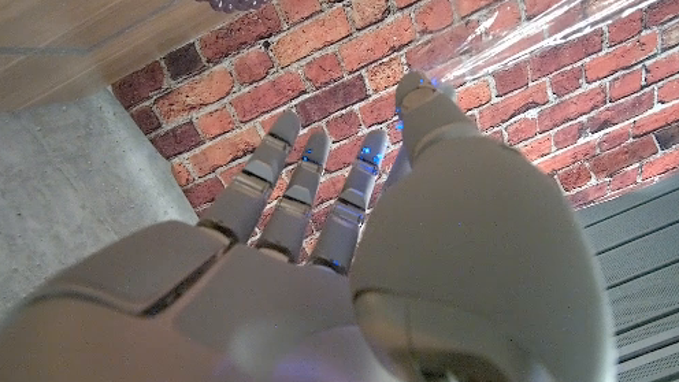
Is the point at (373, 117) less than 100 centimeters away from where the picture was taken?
Yes
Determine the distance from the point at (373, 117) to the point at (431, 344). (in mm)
761 millimeters
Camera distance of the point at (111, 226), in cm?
69.0 centimeters
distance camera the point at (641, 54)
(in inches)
30.0 inches
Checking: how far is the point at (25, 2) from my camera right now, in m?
0.300 meters
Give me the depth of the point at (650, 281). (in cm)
134.9 centimeters
